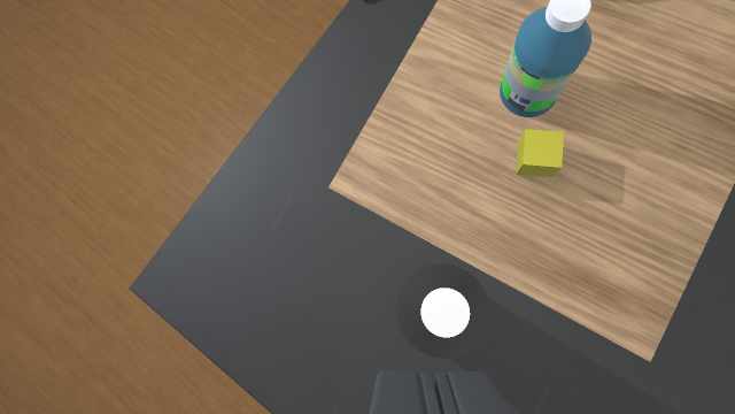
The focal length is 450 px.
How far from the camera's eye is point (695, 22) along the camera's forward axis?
47.5 cm

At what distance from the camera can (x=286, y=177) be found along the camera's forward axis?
0.502 m

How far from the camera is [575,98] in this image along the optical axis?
475 mm

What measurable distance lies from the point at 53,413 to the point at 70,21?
1245mm

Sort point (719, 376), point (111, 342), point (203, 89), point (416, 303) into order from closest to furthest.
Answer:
point (416, 303) → point (719, 376) → point (111, 342) → point (203, 89)

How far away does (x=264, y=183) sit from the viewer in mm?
504

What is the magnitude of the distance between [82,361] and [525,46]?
1.427 metres

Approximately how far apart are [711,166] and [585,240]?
5.70 inches

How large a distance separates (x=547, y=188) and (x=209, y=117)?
3.823ft

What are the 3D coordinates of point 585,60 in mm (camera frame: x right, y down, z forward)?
(234, -158, 482)

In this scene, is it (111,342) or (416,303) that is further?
(111,342)

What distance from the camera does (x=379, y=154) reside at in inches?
19.37

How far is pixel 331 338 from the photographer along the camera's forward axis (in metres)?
0.460

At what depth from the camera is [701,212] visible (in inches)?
17.19

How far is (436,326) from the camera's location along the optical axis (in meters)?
0.276

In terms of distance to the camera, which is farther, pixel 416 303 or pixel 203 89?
pixel 203 89

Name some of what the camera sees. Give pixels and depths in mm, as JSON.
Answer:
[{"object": "cube", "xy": [540, 153], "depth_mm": 433}, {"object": "bottle", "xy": [546, 56], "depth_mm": 373}]

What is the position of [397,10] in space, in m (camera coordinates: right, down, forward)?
(0.036, -0.229, 0.524)
